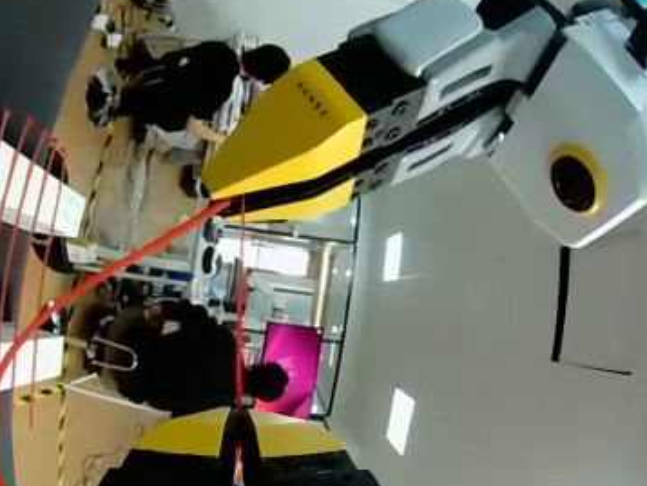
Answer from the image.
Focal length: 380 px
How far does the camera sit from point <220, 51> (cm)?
about 167.1 cm
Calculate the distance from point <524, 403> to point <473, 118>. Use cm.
about 223.8 cm
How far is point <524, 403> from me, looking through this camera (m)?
about 1.834 m
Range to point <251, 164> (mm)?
about 102 mm
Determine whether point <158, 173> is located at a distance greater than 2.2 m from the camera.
yep
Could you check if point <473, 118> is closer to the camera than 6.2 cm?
nope
